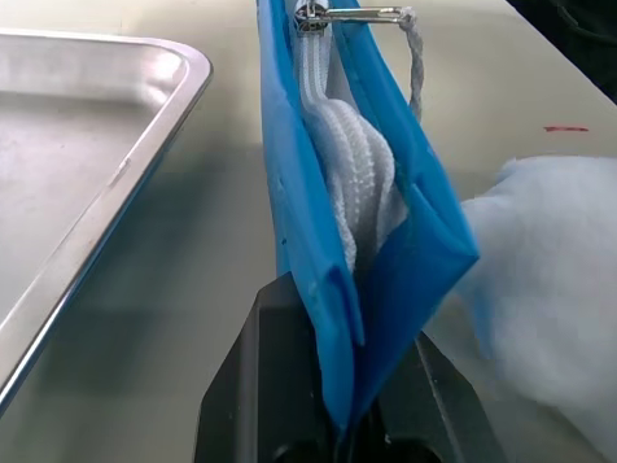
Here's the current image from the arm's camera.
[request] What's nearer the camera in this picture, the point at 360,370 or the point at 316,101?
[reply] the point at 360,370
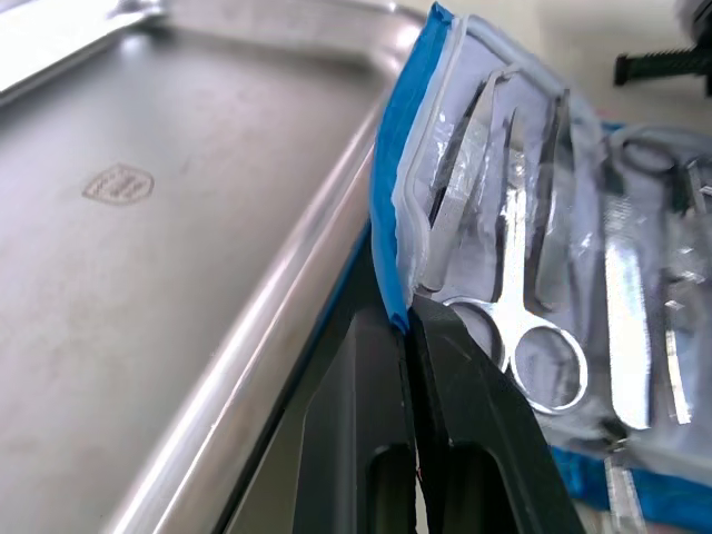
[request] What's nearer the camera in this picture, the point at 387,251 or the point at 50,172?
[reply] the point at 387,251
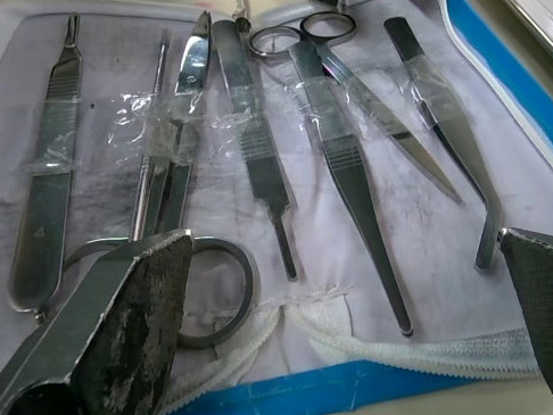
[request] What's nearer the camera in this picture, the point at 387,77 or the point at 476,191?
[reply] the point at 476,191
